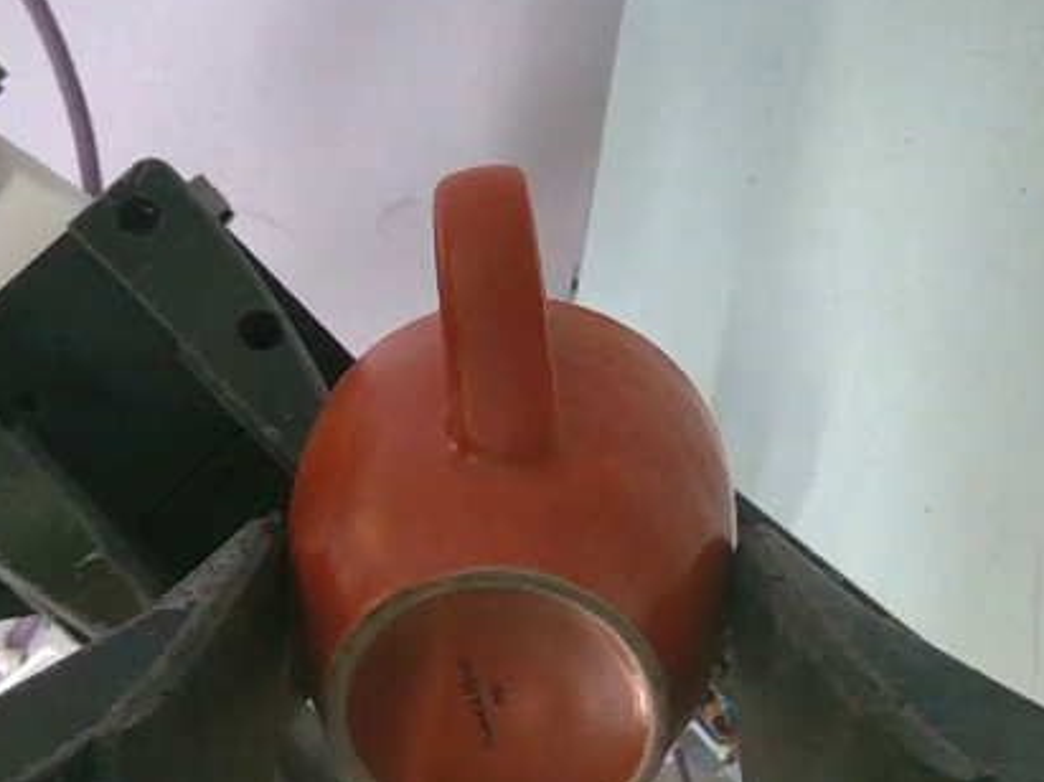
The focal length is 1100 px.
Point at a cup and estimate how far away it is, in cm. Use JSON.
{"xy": [511, 539], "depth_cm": 11.6}
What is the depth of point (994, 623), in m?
0.481
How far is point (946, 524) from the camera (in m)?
0.502
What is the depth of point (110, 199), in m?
0.199
